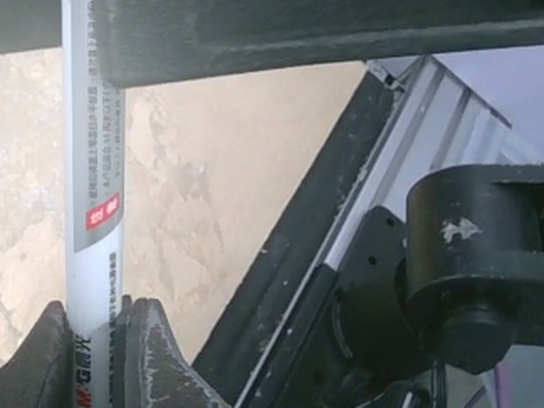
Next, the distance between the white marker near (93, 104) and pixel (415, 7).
5.3 centimeters

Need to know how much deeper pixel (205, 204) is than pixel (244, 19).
34.6 centimeters

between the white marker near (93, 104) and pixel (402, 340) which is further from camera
pixel (402, 340)

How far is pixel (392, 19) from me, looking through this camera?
11.6 centimeters

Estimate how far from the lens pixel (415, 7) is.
11.7 centimeters

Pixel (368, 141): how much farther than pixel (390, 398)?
13.7 centimeters

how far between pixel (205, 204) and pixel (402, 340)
14.1 centimeters

